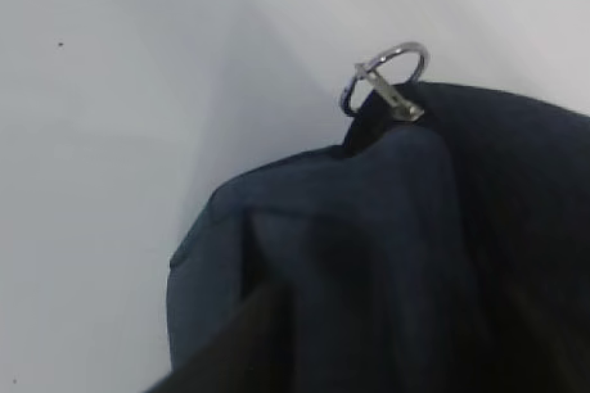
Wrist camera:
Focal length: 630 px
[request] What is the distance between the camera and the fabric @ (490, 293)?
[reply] 4.3 in.
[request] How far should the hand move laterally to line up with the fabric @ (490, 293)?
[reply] Right by 0.6 in.
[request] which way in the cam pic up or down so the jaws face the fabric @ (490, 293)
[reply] Up.
